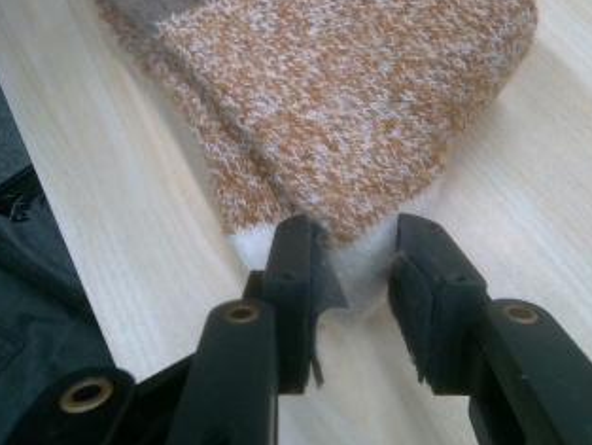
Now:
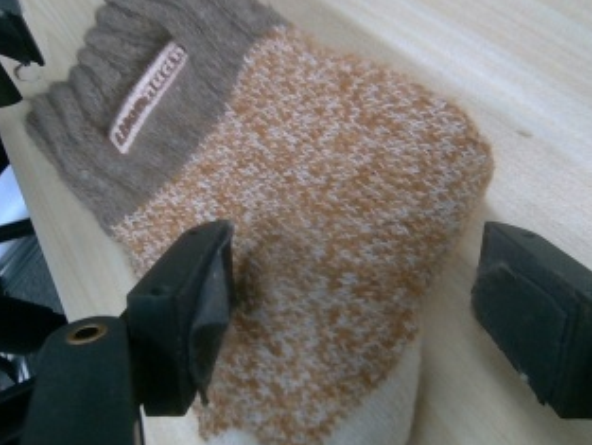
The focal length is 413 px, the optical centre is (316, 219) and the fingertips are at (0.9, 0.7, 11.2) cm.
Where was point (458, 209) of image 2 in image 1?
[503, 62]
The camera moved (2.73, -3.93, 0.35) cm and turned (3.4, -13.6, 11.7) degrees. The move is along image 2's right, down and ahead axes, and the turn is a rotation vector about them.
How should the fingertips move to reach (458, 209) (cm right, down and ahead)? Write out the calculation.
Same point in image 1: (503, 62)
Lens distortion: small
Corrected for the turn = (503, 62) rotated by (-3.4, 13.6, -11.7) degrees = (590, 21)
Disparity in y = 21 - 209 = -188 px
Pixels from centre = 21 - 219 = -198 px
Depth = (focal length * move down - pixels from centre * move ahead) / disparity = (413 * (-3.93) - (-198) * 0.35) / (-188) = (-1623.09 - (-69.3)) / (-188) = -1553.79 / (-188) = 8.3 cm
Right of the camera = (x - centre x) * depth / focal length = (458 - 316) * 8.3 / 413 = 2.9 cm
Down from the camera = (y - centre y) * depth / focal length = (209 - 219) * 8.3 / 413 = -0.2 cm
Offset = (right, down, depth) - fingertips = (2.9, -0.2, 8.3) - (0.9, 0.7, 11.2) = (2.0, -0.9, -2.9) cm
Would closing now pinch that exact spot? maybe
